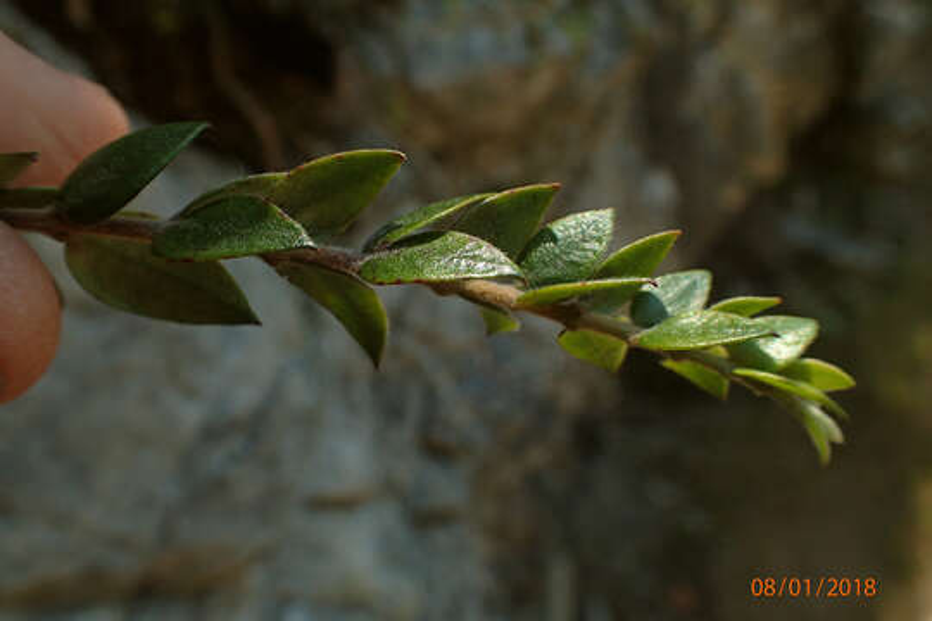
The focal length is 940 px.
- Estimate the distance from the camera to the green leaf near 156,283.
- about 84 mm
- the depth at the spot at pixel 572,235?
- about 75 mm
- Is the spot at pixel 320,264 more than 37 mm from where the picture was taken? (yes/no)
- yes
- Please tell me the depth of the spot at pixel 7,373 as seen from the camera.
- about 93 mm
